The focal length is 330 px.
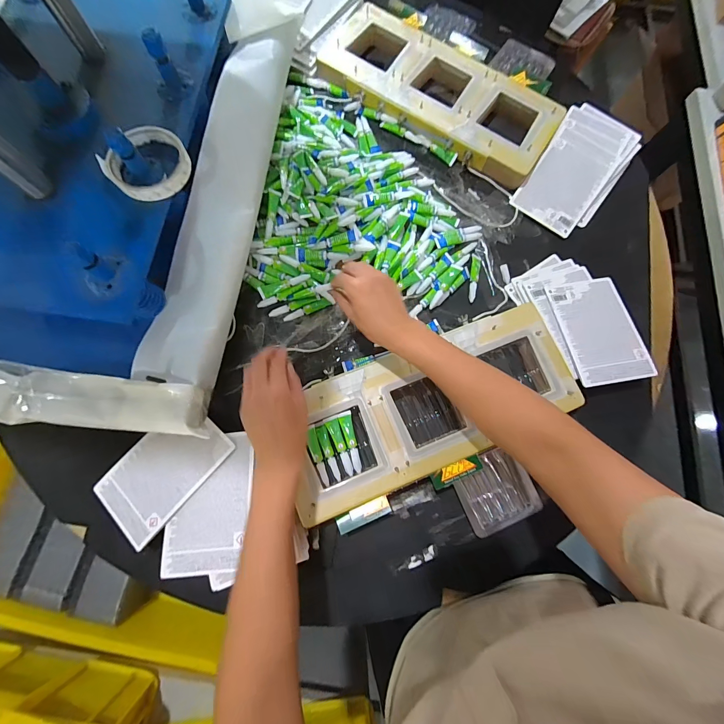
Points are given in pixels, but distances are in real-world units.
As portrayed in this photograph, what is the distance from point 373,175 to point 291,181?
13.5 cm

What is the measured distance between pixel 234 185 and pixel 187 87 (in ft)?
0.397

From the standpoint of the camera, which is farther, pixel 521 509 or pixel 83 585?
pixel 83 585

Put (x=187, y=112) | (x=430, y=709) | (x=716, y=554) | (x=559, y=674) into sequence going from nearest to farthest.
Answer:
(x=716, y=554) → (x=559, y=674) → (x=430, y=709) → (x=187, y=112)

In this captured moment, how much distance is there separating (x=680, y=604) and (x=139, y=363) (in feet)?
1.715

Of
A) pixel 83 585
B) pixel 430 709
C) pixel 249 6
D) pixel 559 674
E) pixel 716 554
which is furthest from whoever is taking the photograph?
pixel 83 585

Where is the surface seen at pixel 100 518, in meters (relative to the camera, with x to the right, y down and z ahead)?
(-0.348, 0.209, 0.435)

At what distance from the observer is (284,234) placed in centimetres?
52.3

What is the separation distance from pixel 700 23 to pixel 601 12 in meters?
0.282

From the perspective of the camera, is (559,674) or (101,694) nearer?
(559,674)

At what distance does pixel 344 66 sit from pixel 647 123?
115.7 cm

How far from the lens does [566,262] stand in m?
0.547

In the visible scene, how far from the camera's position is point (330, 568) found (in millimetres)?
442

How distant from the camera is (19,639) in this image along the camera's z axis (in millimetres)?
569

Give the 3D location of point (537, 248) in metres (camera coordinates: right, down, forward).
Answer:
(0.298, -0.193, 0.556)

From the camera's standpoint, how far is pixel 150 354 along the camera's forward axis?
1.301 feet

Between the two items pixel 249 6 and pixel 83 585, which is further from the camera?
pixel 83 585

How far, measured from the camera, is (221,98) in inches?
17.42

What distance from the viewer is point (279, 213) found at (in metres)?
0.527

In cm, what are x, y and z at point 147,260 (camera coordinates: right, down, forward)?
(-25.1, -11.9, 38.2)

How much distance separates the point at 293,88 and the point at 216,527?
2.350 ft

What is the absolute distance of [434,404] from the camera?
1.534 ft

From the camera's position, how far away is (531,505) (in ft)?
1.491
